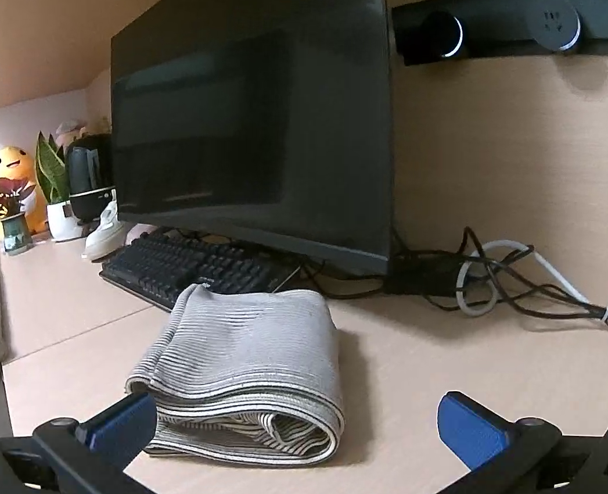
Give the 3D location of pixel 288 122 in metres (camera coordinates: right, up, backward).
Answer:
(-0.015, 0.131, -0.444)

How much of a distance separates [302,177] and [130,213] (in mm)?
508

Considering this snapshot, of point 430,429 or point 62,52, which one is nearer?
point 430,429

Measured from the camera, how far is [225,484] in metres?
0.265

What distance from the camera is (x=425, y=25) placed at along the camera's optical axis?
47.0 cm

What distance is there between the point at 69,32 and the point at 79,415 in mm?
1005

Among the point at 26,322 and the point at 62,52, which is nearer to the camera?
the point at 26,322

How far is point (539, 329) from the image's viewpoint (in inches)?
16.19

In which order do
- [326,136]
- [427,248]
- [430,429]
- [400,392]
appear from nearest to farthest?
[430,429] → [400,392] → [326,136] → [427,248]

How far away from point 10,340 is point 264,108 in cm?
50.7

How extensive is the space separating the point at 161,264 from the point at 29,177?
1.190 meters

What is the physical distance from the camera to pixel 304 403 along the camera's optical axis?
0.883ft

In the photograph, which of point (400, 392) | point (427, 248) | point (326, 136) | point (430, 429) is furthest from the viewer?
point (427, 248)

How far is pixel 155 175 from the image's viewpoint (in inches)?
27.82

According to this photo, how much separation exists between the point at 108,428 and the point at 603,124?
495mm

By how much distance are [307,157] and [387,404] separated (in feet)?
0.815

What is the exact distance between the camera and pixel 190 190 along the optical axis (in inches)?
24.47

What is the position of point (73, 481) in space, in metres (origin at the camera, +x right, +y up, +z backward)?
(-0.041, -0.040, -0.061)

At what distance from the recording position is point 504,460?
0.069m

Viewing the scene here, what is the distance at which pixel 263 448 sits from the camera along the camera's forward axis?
0.942 ft

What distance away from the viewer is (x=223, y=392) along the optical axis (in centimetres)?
27.8

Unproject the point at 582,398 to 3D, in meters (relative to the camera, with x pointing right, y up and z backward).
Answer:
(0.237, -0.120, -0.296)

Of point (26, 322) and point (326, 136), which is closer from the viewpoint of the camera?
point (326, 136)
